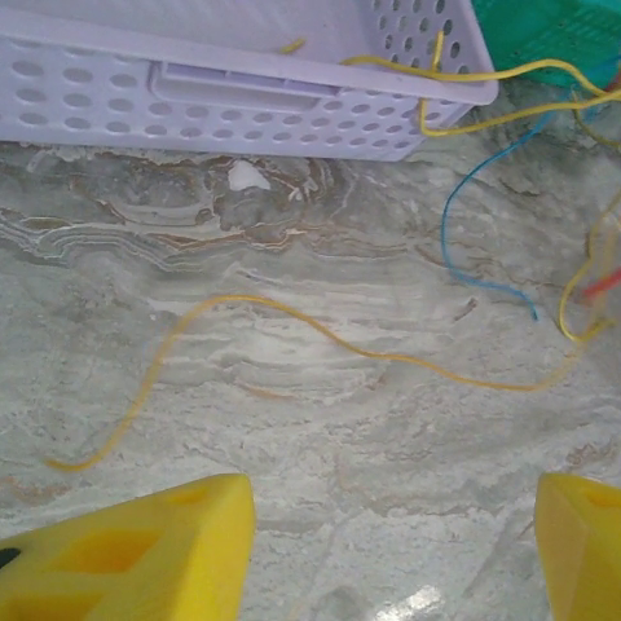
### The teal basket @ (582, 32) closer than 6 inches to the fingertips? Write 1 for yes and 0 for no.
0

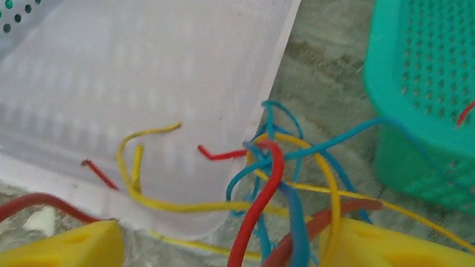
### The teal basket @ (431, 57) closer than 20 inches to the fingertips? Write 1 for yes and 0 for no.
1

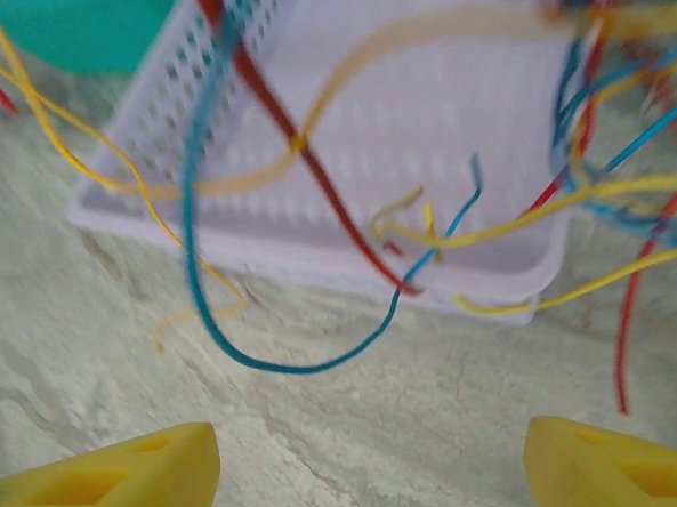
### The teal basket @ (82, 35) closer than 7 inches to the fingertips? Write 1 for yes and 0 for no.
0

